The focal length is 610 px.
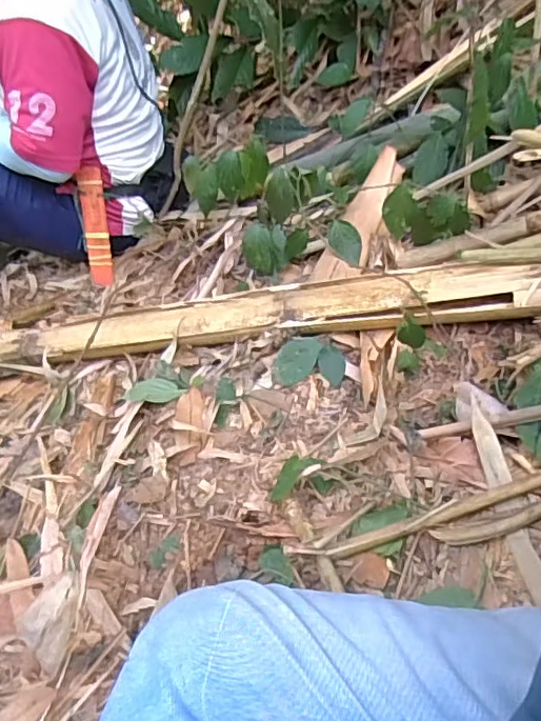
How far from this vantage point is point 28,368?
3.352 feet

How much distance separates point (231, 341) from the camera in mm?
921

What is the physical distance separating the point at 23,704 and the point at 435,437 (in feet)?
1.620

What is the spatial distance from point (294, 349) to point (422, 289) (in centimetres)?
19.0

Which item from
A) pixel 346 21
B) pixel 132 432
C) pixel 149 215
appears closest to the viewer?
pixel 132 432

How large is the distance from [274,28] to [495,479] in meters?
0.963

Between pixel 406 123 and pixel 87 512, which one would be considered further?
pixel 406 123

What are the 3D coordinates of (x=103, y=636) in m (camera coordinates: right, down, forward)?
(-0.173, 0.287, 0.631)

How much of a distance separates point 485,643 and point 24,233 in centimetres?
113.6

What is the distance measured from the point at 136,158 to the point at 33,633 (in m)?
0.979

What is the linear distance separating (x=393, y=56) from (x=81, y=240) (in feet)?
2.610

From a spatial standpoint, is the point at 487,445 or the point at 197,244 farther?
the point at 197,244

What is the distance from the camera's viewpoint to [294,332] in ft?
2.834

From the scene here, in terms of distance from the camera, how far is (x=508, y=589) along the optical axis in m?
0.565

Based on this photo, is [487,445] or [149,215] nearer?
[487,445]

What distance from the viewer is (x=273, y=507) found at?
681 mm

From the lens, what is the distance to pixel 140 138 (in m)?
1.254

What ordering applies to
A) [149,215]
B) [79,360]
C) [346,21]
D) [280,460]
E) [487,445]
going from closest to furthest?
[487,445] < [280,460] < [79,360] < [149,215] < [346,21]

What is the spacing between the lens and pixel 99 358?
39.31 inches

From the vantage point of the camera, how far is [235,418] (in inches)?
32.70

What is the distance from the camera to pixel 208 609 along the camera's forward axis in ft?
1.598

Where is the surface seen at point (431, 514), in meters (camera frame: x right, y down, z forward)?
(0.165, 0.158, 0.622)

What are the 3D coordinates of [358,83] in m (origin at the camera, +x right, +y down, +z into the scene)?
(0.202, -0.634, 1.401)
